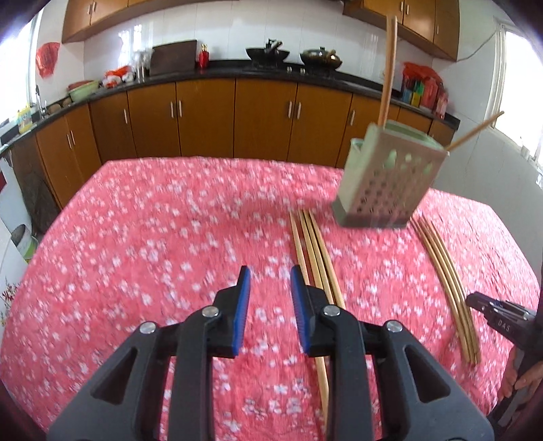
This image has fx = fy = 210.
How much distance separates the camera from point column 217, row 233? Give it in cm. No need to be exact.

24 centimetres.

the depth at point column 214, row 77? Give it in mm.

990 millimetres.

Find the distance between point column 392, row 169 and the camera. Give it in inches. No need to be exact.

8 inches.

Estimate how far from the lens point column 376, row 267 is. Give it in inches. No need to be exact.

9 inches.

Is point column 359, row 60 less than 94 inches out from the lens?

Yes.

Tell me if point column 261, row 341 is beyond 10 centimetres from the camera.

Yes.

